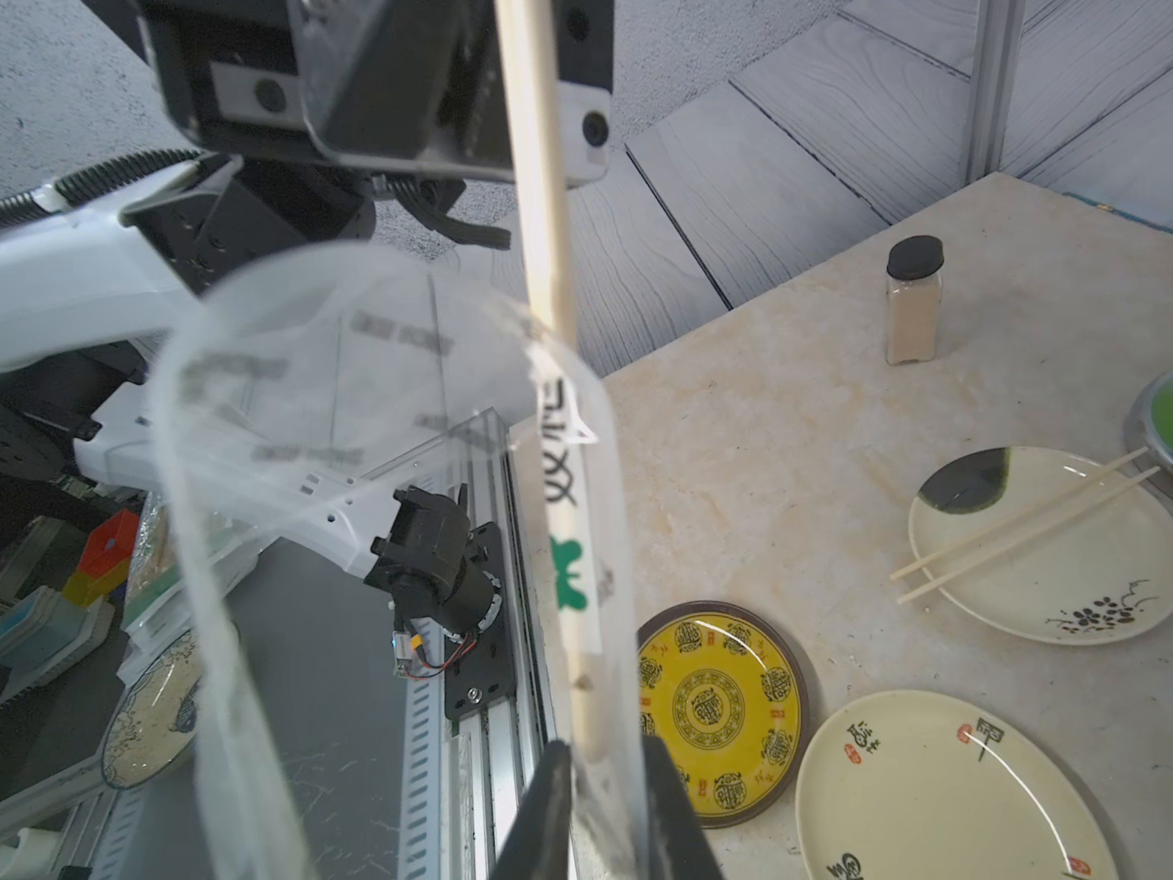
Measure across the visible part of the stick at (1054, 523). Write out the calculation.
Physical span ≈ 19.5 cm
Opposite edges: (898, 603), (1158, 470)
Span in pixels = √((1158 - 898)² + (603 - 470)²) = 292 px
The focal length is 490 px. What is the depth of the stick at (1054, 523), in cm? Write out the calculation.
Depth = focal length · physical span / span in pixels = 490 · 19.5 / 292 = 32.7 cm
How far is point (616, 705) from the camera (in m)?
0.079
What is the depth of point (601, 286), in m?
0.637
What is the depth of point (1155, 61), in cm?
45.1
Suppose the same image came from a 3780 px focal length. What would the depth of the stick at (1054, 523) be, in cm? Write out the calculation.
Depth = focal length · physical span / span in pixels = 3780 · 19.5 / 292 = 252.4 cm
